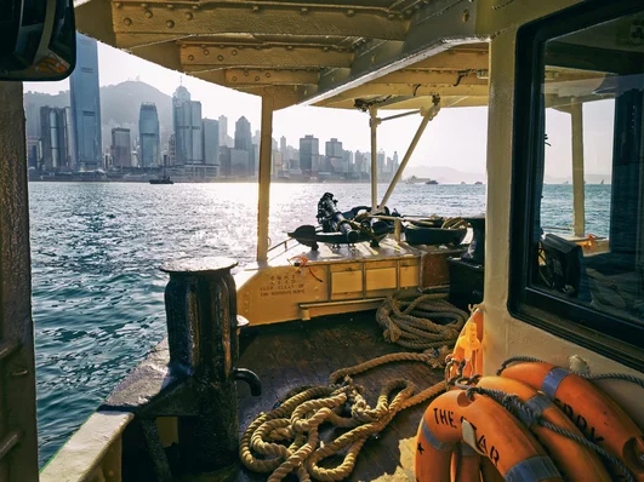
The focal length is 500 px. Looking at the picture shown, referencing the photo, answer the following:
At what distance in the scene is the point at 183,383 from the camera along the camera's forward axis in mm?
2808

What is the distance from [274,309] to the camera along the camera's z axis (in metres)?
5.68

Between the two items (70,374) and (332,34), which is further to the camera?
(70,374)

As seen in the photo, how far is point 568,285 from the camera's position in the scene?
1.93 metres

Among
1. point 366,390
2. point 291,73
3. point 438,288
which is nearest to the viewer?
point 366,390

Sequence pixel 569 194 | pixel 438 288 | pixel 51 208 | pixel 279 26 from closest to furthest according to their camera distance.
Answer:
pixel 569 194 < pixel 279 26 < pixel 438 288 < pixel 51 208

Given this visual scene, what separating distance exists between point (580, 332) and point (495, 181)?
775mm

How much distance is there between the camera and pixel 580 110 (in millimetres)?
1860

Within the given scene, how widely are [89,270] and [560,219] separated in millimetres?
19870

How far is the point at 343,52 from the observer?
14.4 feet

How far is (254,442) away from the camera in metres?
3.11

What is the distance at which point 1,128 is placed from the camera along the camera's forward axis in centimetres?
132

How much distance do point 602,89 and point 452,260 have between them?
4201 mm

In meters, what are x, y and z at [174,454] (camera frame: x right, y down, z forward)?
(-0.92, 1.33, 3.10)

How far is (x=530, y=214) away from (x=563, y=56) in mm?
627

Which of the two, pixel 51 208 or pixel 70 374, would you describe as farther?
pixel 51 208

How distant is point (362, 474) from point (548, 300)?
165cm

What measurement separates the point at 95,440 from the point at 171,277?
2.99 feet

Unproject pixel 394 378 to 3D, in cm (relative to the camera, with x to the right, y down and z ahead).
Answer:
(63, 120, 434)

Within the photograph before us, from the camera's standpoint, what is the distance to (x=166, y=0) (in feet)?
10.2

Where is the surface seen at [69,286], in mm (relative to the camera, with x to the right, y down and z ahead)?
(-8383, 1512, 16506)

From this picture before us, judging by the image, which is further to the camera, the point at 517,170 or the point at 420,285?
the point at 420,285

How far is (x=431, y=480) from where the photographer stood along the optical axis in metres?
2.09
